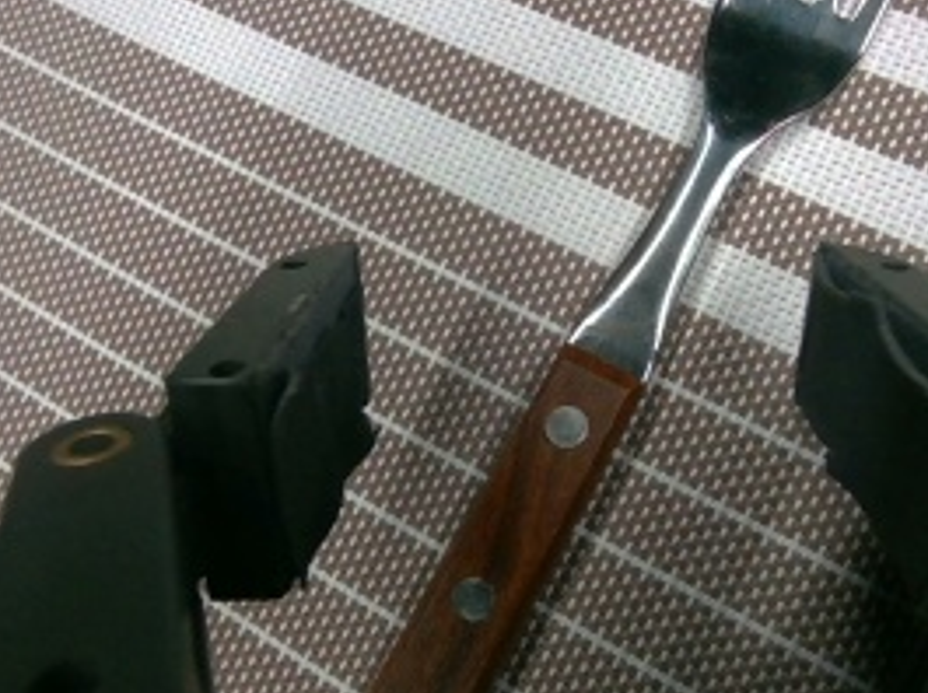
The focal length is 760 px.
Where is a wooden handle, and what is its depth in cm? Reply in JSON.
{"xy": [428, 687], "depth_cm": 10.8}
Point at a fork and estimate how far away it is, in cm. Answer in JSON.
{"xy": [789, 26], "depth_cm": 12.0}
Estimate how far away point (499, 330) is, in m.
0.121
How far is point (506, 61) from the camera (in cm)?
12.7
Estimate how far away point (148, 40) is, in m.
0.139
